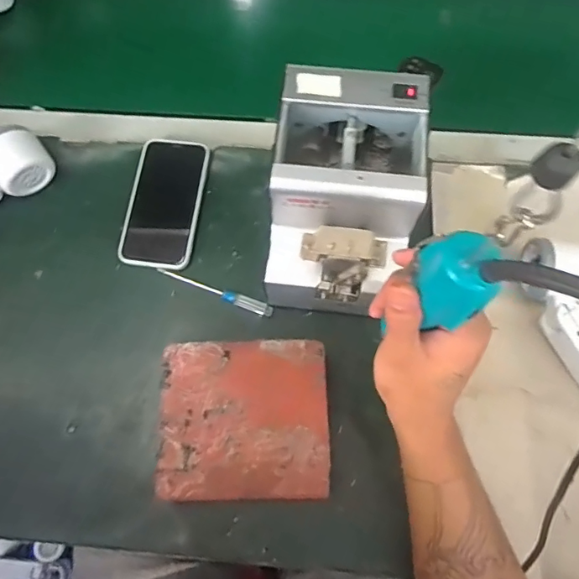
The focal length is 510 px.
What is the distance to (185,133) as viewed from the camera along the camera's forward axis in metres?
0.572

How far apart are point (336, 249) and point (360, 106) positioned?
4.84 inches

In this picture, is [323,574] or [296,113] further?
[323,574]

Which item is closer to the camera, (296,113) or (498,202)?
(296,113)

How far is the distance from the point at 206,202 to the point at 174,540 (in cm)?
32.4

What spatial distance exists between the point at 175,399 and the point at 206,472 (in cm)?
6.6

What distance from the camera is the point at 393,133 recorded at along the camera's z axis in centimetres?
44.0

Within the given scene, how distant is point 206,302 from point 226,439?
139 millimetres

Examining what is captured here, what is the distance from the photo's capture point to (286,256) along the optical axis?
455 mm

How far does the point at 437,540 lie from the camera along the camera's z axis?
15.29 inches

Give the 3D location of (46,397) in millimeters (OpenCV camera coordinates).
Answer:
(-233, 103, 488)

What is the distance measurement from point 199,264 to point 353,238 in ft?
0.602

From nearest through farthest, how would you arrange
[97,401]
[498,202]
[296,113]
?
[296,113], [97,401], [498,202]

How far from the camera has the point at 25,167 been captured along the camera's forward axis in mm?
506

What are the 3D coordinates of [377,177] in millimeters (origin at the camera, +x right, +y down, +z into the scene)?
(68, -87, 390)

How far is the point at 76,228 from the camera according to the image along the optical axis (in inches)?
21.01

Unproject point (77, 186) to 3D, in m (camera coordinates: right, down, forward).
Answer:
(-0.231, -0.112, 0.542)

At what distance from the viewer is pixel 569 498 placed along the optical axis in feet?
1.511

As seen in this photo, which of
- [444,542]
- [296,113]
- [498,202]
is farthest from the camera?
[498,202]

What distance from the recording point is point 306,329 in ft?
1.692

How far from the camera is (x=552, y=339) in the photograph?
48.2 centimetres

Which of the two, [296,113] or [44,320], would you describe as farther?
[44,320]
